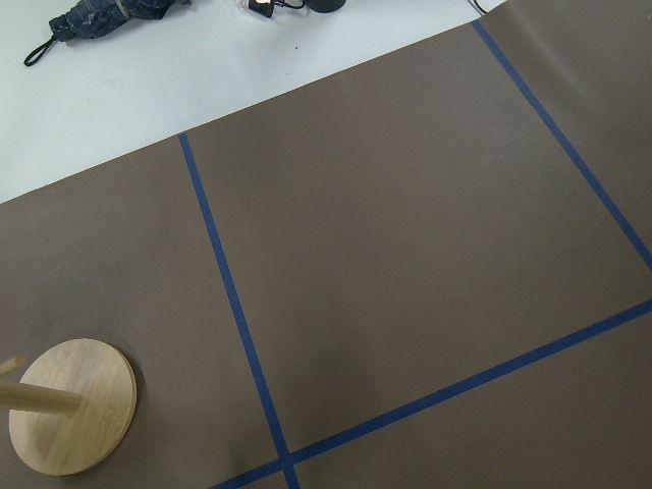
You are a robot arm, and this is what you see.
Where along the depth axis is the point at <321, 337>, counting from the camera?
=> 18.5 inches.
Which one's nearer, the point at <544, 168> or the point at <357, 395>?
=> The point at <357, 395>.
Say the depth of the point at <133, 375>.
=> 18.7 inches.
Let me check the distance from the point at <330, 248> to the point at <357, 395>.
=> 6.0 inches.
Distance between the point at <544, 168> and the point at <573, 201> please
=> 1.8 inches.
